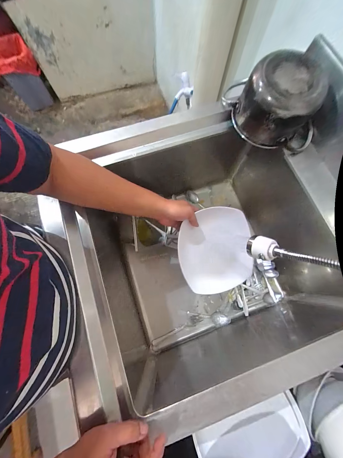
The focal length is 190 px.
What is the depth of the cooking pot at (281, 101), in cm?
41.8
